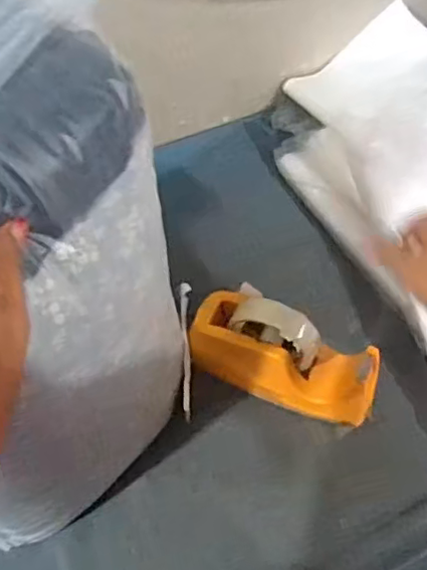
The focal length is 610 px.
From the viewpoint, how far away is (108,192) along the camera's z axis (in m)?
0.341

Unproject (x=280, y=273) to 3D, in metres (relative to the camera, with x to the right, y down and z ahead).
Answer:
(0.085, -0.013, 0.767)

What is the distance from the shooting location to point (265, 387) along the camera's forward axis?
61.4 cm

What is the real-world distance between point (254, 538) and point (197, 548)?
0.055 m

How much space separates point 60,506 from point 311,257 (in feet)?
1.355

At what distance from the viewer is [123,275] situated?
1.219 ft

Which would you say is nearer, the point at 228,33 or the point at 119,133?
the point at 119,133

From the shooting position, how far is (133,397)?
1.624ft

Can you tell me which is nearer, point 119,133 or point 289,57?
point 119,133

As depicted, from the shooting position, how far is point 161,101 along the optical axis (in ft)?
2.514

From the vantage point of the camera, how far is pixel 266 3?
725 mm

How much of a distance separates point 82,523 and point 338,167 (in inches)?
19.34

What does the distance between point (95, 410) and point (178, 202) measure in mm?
431

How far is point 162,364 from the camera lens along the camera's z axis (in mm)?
517

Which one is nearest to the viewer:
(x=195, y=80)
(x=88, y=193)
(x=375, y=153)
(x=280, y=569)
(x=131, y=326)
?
(x=88, y=193)

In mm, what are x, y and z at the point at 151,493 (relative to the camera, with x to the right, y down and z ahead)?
(-61, 205, 597)

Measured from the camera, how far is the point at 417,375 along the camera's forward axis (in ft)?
2.105

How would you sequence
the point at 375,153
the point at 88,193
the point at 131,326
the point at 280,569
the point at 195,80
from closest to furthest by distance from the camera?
1. the point at 88,193
2. the point at 131,326
3. the point at 280,569
4. the point at 375,153
5. the point at 195,80

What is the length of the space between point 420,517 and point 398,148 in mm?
406

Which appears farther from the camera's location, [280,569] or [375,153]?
[375,153]

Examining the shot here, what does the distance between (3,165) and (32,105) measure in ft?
0.112

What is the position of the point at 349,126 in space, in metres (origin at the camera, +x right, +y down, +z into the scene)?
(0.168, -0.196, 0.759)

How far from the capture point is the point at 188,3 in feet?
2.245
